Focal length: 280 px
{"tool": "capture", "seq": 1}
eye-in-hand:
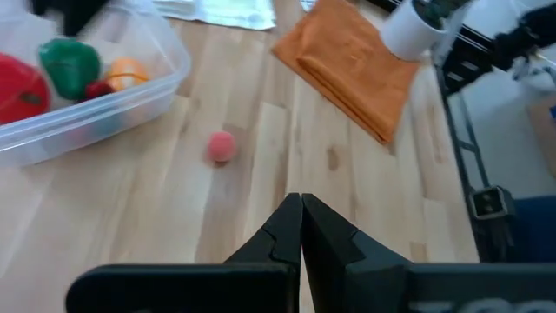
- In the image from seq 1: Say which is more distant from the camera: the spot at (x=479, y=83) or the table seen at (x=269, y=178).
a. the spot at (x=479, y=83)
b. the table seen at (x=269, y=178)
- a.
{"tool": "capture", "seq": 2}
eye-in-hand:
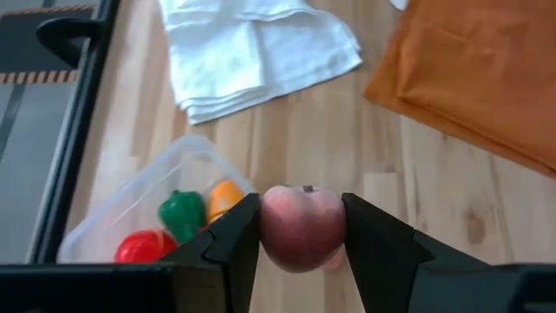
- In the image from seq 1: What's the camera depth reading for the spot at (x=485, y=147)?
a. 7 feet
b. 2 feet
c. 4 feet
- a.
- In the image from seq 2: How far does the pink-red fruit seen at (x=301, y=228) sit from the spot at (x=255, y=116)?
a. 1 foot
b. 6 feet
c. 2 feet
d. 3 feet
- a.
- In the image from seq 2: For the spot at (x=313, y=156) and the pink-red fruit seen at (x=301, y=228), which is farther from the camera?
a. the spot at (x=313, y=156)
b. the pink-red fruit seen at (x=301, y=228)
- a.
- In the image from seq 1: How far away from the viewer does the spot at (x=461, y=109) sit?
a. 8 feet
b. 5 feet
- a.
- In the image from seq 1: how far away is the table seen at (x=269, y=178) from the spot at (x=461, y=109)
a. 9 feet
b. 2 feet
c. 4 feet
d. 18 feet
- a.
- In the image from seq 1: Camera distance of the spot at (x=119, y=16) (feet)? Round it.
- 1 foot
